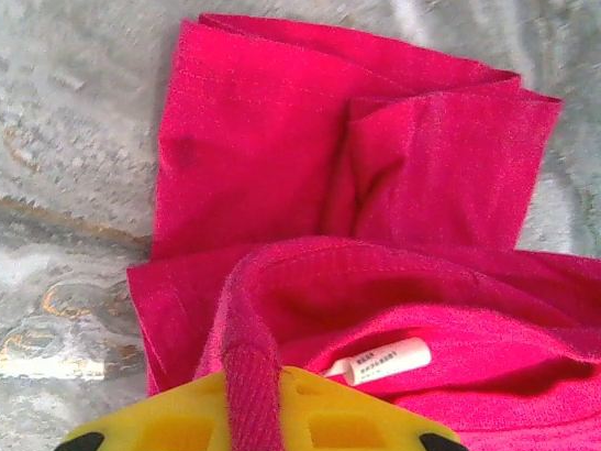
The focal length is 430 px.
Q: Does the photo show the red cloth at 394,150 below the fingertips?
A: no
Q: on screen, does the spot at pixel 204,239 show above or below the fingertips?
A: above
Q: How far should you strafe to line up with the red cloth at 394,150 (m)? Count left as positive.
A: -0.061
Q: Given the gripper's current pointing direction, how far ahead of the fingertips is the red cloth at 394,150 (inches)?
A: 4.9
